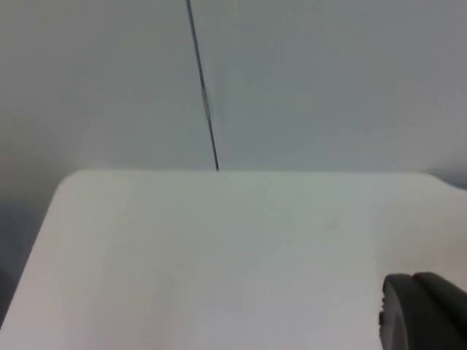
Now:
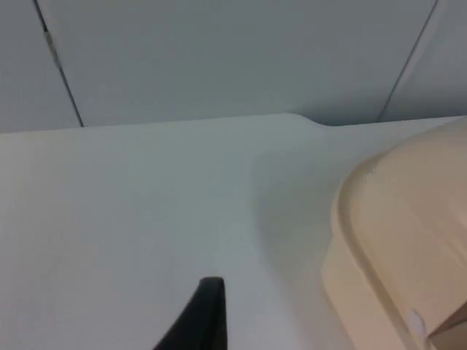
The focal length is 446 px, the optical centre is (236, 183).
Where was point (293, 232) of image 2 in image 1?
hidden
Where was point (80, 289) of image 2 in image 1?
[205, 323]
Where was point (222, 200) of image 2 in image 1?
[346, 254]
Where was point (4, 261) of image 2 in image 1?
[141, 285]
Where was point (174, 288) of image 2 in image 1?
[293, 337]
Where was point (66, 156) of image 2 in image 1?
[202, 195]
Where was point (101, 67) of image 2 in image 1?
[246, 118]
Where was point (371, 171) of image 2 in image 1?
out of view
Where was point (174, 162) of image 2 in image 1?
[300, 211]
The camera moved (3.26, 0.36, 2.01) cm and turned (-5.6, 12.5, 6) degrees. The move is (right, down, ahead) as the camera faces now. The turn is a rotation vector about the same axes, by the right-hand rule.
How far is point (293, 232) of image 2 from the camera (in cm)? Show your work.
Match in image 1: hidden, so can't triangulate
Depth: about 49.5 cm
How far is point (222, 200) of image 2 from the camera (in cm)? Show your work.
Match in image 1: (346, 254)
Lens distortion: small
With the camera's turn undone = (346, 254) rotated by (5.6, -12.5, -6) degrees = (250, 202)
Shift in x = 250 - 222 = 28 px
Pixels from centre = 250 - 236 = 14 px
Depth = (focal length * move right - pixels from centre * move ahead) / shift = (446 * 3.26 - 14 * 2.01) / 28 = (1453.96 - 28.14) / 28 = 1425.82 / 28 = 50.9 cm
